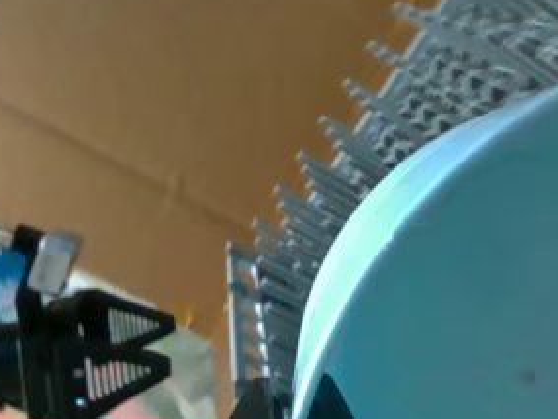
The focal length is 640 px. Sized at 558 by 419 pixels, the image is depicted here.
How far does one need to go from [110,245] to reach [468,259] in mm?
1009

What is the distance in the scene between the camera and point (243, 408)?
3.33 inches

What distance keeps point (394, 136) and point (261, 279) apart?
0.744 feet

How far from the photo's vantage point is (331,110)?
3.314 ft

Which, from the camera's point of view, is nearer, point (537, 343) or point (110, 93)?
point (537, 343)

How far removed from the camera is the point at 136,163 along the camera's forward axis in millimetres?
1032

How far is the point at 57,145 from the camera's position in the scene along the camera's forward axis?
1.016 m

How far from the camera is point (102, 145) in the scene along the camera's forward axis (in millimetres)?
1020

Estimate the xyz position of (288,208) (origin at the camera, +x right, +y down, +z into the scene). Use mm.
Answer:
(11, -2, 747)

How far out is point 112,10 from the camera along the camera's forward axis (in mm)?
959

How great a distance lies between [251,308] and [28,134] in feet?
1.702

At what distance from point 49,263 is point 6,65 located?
0.636 meters

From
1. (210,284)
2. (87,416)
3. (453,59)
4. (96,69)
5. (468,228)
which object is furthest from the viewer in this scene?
(210,284)

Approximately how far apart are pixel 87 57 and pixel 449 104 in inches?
22.83

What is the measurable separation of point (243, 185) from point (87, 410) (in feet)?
2.092

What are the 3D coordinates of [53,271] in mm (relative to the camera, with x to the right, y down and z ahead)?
(-162, 44, 457)

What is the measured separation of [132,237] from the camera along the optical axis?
42.22 inches

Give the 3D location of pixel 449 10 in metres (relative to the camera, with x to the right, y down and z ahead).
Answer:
(0.204, -0.238, 0.755)

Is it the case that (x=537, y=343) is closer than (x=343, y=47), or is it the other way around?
(x=537, y=343)

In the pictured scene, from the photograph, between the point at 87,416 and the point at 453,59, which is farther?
the point at 453,59

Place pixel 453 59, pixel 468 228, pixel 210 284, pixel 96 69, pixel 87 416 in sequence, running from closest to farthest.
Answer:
pixel 468 228 → pixel 87 416 → pixel 453 59 → pixel 96 69 → pixel 210 284

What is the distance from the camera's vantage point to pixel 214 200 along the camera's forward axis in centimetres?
105.2

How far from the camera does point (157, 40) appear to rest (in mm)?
975
